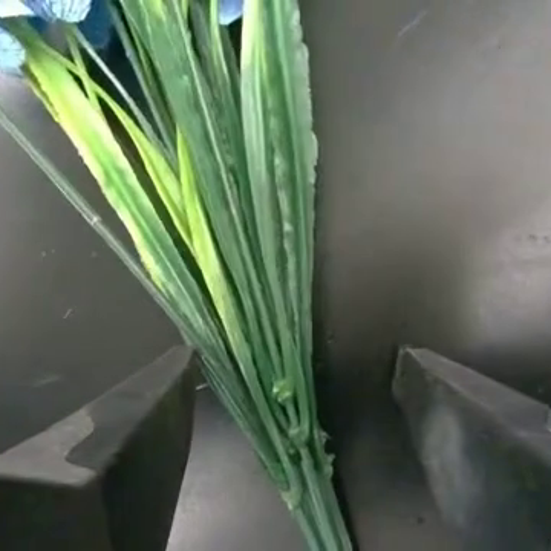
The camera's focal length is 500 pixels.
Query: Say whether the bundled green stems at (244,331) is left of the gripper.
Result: yes
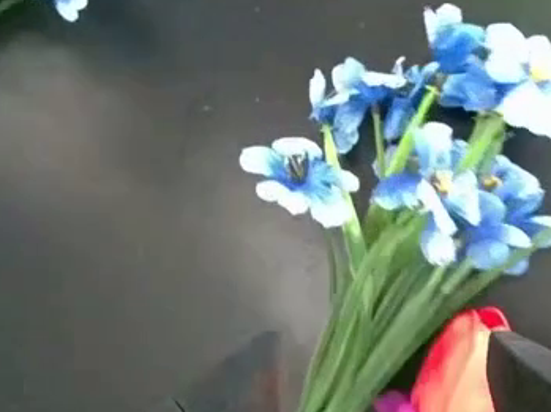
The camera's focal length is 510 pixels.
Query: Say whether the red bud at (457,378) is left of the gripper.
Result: no
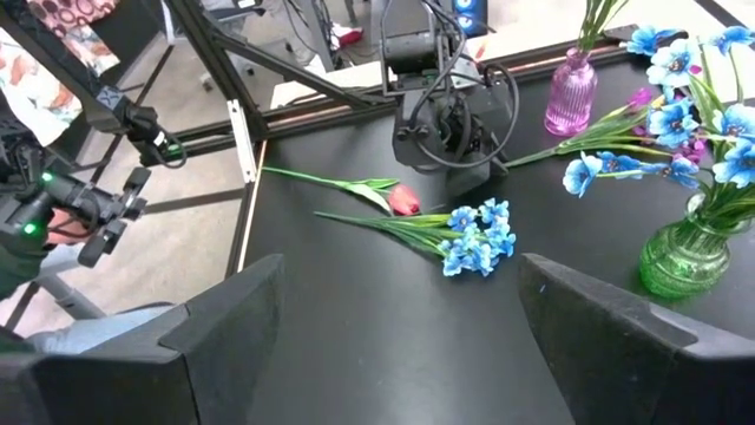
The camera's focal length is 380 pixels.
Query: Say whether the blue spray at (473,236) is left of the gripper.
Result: no
